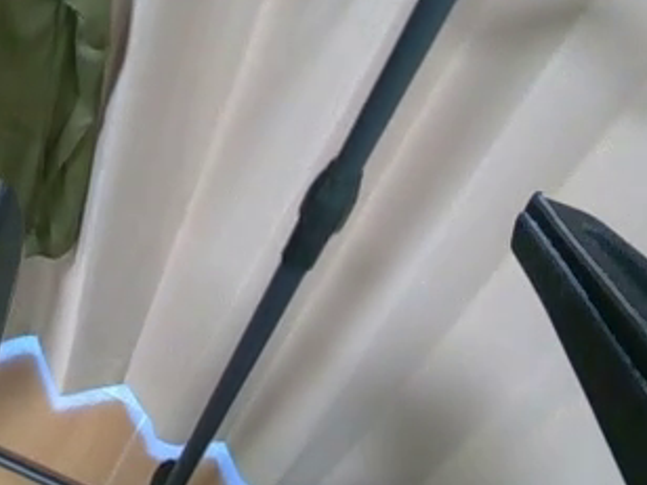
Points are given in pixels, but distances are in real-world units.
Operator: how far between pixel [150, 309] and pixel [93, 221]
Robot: Roughly 17.1 cm.
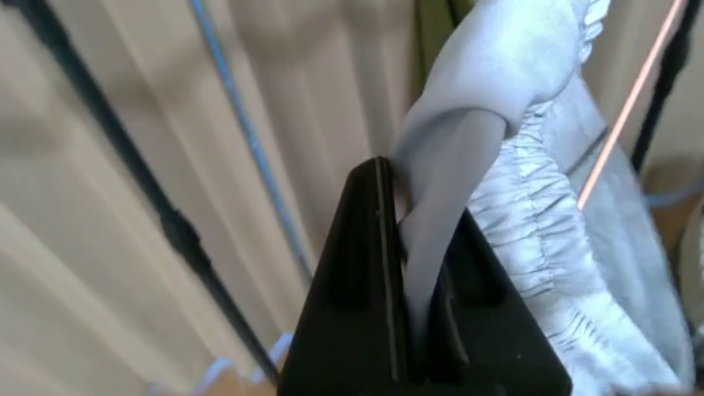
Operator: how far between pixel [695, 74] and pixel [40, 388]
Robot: Roughly 160.5 cm.
